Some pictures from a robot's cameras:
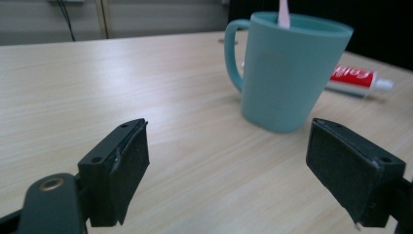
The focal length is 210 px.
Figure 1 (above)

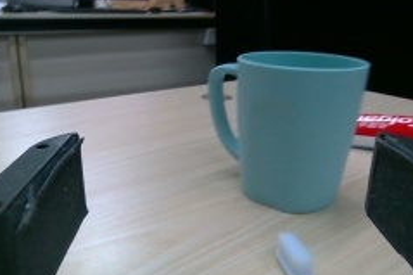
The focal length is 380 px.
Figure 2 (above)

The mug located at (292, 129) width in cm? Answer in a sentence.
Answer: Side to side, the width of the mug located at (292, 129) is about 10.9 cm.
